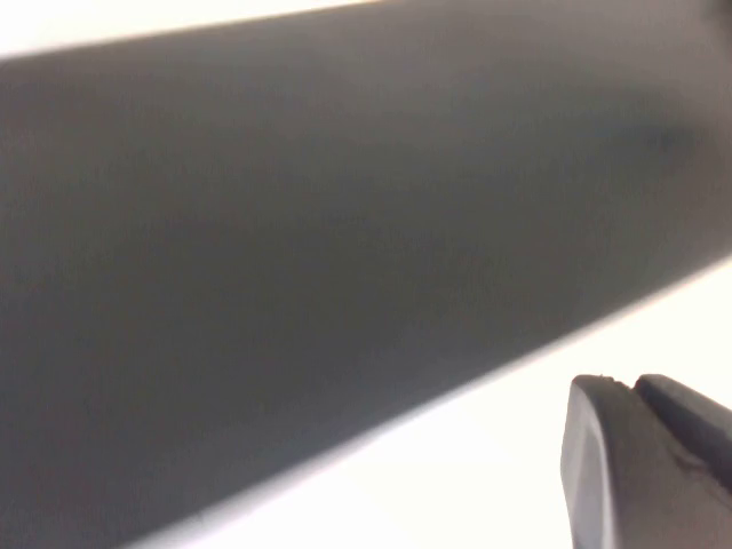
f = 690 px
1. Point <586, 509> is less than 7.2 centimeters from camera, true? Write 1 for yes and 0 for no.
0
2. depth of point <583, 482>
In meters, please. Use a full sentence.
Point <583, 482> lies at roughly 0.103 meters from the camera.
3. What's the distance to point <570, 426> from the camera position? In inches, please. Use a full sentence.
Point <570, 426> has a depth from the camera of 4.5 inches.
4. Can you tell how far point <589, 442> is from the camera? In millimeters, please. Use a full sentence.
In this image, the depth of point <589, 442> is roughly 100 millimeters.
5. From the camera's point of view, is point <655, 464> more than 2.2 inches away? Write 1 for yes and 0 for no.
1
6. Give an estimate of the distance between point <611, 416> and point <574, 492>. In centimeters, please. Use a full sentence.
In the real scene, point <611, 416> and point <574, 492> are separated by 2.0 centimeters, point to point.
